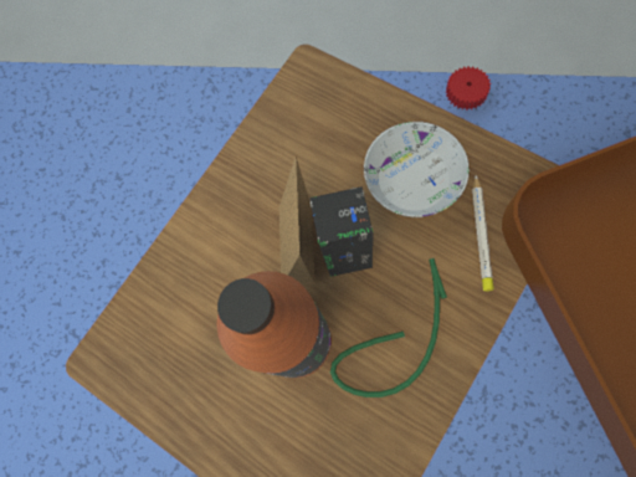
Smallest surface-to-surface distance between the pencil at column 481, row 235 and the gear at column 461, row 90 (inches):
3
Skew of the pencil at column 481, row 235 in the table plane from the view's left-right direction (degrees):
89
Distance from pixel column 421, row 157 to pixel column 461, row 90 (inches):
3
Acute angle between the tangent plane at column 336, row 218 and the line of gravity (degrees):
90
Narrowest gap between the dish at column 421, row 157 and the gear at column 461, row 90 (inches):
2
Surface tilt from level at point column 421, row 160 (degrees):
0
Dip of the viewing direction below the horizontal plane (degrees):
72
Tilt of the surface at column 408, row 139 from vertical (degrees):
35
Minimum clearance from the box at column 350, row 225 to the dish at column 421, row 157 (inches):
1
